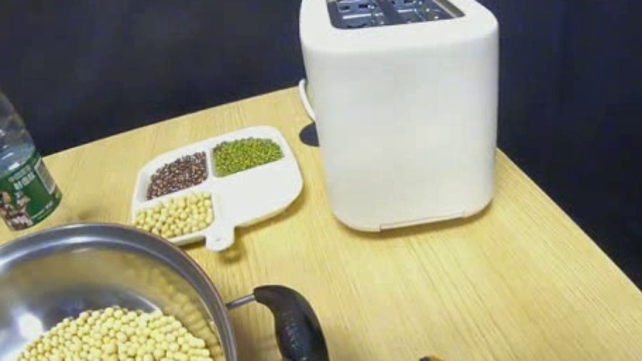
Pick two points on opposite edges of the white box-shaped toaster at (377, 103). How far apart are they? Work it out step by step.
Actual size ≈ 11.2 cm
Opposite edges: (310, 107), (499, 98)
Size in pixels = √((499 - 310)² + (107 - 98)²) = 189 px
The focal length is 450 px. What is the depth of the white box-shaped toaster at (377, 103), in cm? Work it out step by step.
Depth = focal length · actual size / size in pixels = 450 · 11.2 / 189 = 26.7 cm
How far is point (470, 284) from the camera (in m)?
0.26
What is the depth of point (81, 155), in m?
0.51
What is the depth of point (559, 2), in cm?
63.0
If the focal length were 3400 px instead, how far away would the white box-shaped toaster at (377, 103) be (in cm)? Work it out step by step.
Depth = focal length · actual size / size in pixels = 3400 · 11.2 / 189 = 201.5 cm
